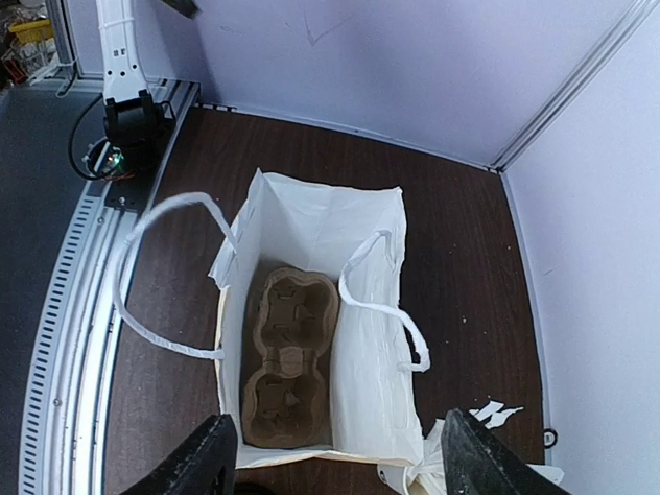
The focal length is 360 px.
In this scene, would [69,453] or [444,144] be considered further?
[444,144]

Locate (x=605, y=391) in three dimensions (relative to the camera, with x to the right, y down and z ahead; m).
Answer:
(0.460, 0.242, 0.434)

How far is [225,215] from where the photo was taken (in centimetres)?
53.1

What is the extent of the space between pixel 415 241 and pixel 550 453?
1.608ft

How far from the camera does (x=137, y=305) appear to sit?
0.43 metres

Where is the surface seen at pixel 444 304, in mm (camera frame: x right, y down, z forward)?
(190, 95, 565)

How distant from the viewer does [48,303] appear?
1.276 feet

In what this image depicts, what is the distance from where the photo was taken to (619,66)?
1.473 ft

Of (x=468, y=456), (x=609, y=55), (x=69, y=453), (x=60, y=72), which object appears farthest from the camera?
(x=60, y=72)

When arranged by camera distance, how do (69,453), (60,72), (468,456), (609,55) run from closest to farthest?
(468,456) → (69,453) → (609,55) → (60,72)

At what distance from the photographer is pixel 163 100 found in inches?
23.48

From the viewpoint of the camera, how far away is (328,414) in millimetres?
433

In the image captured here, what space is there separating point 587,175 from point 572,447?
0.51 m

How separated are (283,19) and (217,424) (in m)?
0.62

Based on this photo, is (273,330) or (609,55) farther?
(609,55)

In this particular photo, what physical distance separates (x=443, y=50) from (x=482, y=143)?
0.28 m

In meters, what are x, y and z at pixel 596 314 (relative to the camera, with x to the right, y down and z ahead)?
(0.465, 0.119, 0.488)

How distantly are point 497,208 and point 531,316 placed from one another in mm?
246

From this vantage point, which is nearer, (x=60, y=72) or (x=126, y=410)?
(x=126, y=410)

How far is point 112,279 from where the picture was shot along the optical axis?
43.6cm

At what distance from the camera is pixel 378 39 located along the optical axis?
0.55 meters

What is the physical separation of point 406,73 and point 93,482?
2.728ft

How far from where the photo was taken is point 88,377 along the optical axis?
14.56 inches
